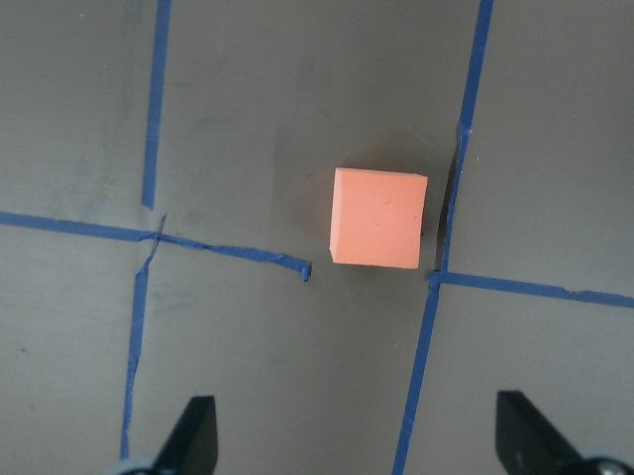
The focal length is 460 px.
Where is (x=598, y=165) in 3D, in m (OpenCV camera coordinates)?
(0.222, -0.058, 0.363)

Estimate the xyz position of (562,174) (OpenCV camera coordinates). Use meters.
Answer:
(0.193, -0.051, 0.363)

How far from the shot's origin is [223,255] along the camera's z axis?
1.221ft

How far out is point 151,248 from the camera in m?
0.371

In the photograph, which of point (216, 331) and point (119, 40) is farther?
point (216, 331)

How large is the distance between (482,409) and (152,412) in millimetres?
287

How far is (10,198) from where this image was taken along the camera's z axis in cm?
36.2

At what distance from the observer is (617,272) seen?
1.243 ft

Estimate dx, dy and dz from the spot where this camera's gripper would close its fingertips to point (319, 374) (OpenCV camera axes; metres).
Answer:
(-0.011, 0.058, 0.232)

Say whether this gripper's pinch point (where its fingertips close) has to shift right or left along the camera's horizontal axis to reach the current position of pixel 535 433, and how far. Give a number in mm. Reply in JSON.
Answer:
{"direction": "right", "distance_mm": 44}

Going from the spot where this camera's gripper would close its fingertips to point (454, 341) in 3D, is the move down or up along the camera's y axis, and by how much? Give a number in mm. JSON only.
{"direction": "down", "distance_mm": 29}

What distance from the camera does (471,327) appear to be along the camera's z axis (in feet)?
1.268

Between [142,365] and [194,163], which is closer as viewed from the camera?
[194,163]

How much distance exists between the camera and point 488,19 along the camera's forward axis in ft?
1.121

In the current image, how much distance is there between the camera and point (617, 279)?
1.247ft

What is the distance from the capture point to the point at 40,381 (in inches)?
15.37

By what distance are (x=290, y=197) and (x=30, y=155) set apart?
0.205 meters

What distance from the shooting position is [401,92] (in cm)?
35.1

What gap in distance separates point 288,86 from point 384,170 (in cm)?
9.8

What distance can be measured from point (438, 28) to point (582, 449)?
38.2 cm

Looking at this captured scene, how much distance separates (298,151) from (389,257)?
0.113 meters

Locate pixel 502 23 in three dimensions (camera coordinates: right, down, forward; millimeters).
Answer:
(138, -161, 342)

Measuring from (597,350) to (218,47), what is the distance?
1.302 ft

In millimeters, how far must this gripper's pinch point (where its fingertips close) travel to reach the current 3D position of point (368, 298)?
222

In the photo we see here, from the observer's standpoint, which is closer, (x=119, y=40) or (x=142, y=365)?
(x=119, y=40)
